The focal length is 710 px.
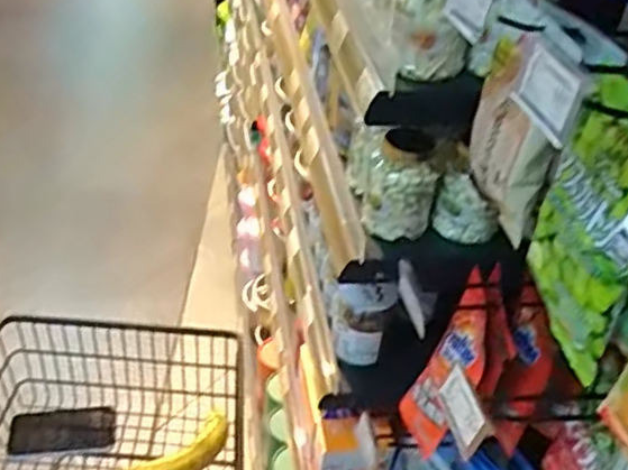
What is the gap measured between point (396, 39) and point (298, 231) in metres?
0.588

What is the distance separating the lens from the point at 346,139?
975 millimetres

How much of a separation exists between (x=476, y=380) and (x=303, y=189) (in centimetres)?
63.0

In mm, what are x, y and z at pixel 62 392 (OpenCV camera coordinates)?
(-393, 246, 1078)

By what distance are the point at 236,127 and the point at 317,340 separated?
62.87 inches

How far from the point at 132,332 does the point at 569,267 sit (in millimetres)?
680

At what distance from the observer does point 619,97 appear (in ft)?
1.697

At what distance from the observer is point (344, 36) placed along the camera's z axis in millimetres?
852

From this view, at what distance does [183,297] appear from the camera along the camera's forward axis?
7.923 ft

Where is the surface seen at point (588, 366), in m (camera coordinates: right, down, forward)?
(0.210, 0.101, 0.557)

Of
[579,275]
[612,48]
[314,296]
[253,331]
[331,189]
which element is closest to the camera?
[579,275]

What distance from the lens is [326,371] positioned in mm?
1104

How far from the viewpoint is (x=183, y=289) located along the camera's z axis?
7.974 feet

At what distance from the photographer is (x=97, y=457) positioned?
3.436 feet

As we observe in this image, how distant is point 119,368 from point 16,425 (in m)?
0.175

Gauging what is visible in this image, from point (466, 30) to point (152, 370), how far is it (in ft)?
2.349

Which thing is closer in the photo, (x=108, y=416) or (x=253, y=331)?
(x=108, y=416)

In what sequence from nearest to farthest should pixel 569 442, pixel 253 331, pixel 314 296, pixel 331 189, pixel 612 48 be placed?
1. pixel 612 48
2. pixel 569 442
3. pixel 331 189
4. pixel 314 296
5. pixel 253 331

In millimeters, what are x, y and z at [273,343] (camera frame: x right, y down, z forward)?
(-92, 246, 1586)

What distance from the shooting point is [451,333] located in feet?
2.814

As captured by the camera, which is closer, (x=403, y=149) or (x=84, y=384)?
(x=403, y=149)

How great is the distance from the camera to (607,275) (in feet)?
1.684

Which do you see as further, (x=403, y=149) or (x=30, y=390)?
(x=30, y=390)
